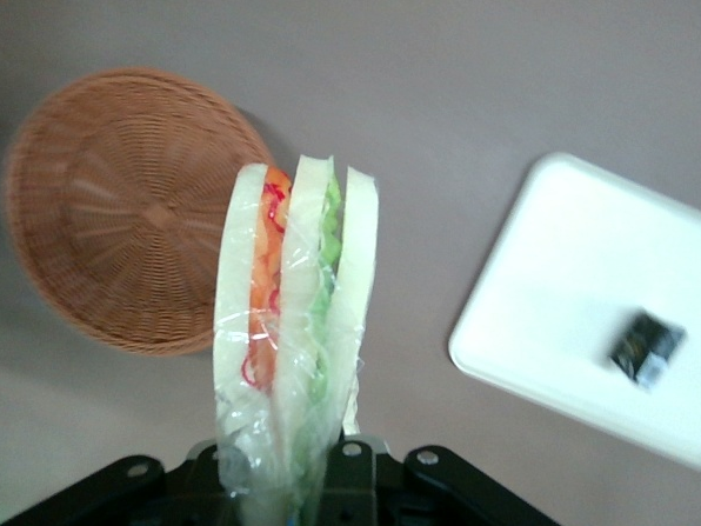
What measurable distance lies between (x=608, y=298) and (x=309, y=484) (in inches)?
19.91

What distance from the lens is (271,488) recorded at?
0.11 m

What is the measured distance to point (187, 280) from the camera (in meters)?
0.52

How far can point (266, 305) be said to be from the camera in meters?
0.13

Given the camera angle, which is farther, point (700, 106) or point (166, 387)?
point (166, 387)

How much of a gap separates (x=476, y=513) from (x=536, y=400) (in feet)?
1.68

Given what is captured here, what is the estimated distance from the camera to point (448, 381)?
550mm

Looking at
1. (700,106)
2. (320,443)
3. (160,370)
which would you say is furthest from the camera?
(160,370)

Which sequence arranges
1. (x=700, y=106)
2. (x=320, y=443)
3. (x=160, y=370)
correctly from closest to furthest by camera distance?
1. (x=320, y=443)
2. (x=700, y=106)
3. (x=160, y=370)

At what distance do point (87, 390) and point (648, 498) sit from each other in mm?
719

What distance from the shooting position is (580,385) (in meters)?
0.54

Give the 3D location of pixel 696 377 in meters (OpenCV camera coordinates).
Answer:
(0.410, 0.135, 0.531)

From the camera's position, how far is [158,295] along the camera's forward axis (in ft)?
1.74

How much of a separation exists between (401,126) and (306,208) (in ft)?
1.24

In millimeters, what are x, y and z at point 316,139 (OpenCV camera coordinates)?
(-36, -134, 495)

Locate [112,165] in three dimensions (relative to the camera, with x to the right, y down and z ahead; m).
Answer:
(-0.258, -0.106, 0.495)

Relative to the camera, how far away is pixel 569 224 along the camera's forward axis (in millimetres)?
500

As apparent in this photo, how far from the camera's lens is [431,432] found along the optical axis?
0.56m

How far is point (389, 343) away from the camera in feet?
1.78

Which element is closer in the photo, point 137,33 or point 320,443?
point 320,443

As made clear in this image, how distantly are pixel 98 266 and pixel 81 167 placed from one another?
11.1 cm

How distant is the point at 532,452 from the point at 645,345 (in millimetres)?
189
